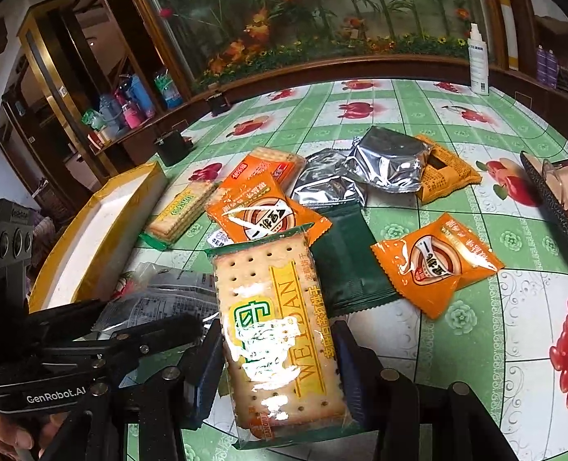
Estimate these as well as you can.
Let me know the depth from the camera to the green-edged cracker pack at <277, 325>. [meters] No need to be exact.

Looks like 0.10 meters.

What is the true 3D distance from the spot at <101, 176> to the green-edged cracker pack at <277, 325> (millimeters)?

approx 2588 millimeters

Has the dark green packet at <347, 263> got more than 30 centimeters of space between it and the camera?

no

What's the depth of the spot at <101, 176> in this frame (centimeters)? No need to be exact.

Around 192 centimeters.

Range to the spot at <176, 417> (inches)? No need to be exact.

The depth is 2 inches.

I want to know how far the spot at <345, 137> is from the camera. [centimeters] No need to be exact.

Around 32 centimeters.

